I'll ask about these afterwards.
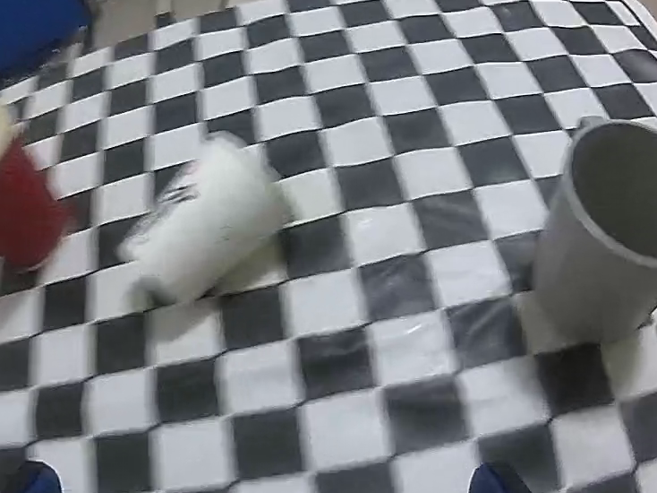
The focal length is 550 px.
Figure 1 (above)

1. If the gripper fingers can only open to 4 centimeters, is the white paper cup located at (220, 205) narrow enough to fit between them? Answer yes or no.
No.
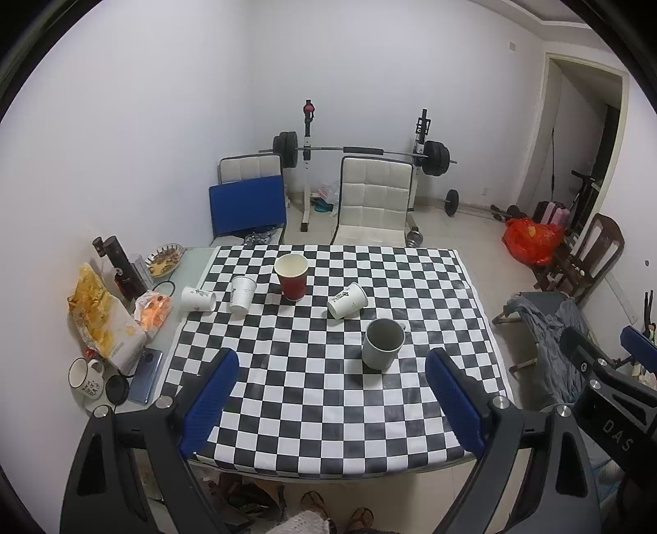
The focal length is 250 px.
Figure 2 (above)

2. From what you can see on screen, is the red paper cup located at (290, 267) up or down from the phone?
up
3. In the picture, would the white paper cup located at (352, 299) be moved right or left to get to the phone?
left
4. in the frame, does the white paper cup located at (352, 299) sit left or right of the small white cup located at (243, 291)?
right
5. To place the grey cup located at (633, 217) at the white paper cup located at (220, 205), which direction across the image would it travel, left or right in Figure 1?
left
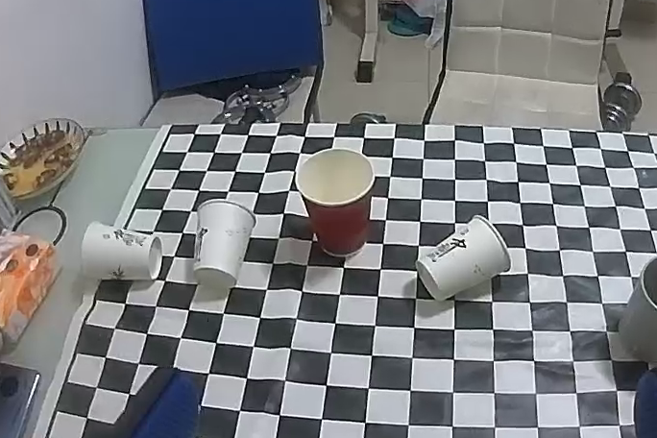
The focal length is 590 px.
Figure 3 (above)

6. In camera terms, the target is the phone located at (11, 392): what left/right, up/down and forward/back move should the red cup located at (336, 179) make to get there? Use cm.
38.1 left / 24.3 down / 9.6 back
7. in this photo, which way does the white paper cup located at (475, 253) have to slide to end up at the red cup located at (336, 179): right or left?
left
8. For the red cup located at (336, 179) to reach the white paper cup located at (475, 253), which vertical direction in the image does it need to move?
down
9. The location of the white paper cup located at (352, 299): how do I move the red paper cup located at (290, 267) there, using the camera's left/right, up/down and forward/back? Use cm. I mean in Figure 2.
15.2 right / 7.7 down / 0.6 back
